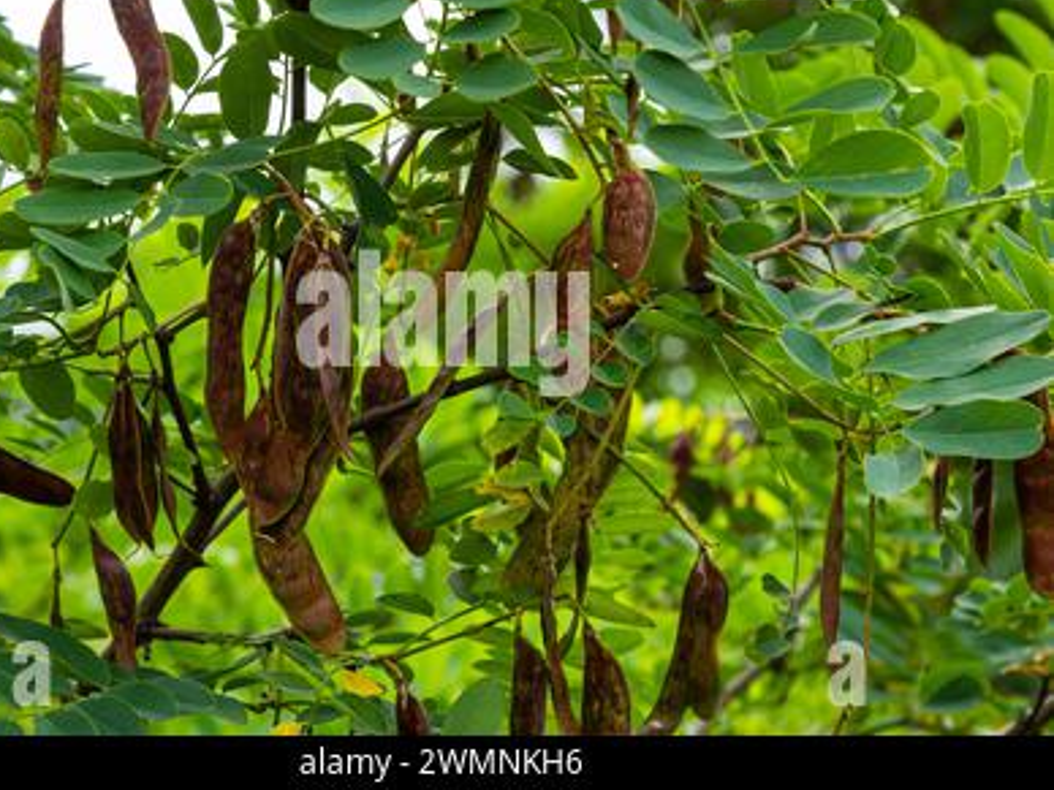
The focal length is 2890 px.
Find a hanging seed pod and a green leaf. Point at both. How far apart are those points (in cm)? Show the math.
Hanging seed pod: at (229, 335), depth ~ 90.2 cm
Green leaf: at (982, 430), depth ~ 86.0 cm
Offset in the image plane ~ 22.9 cm
Depth offset = 90.2 - 86.0 = 4.2 cm
Straight-line distance = sqrt(offset in the image plane**2 + depth offset**2) = sqrt(22.9**2 + 4.2**2) = 23.3 cm
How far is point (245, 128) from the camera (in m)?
0.94
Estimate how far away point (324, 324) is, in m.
0.88
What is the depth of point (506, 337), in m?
0.94
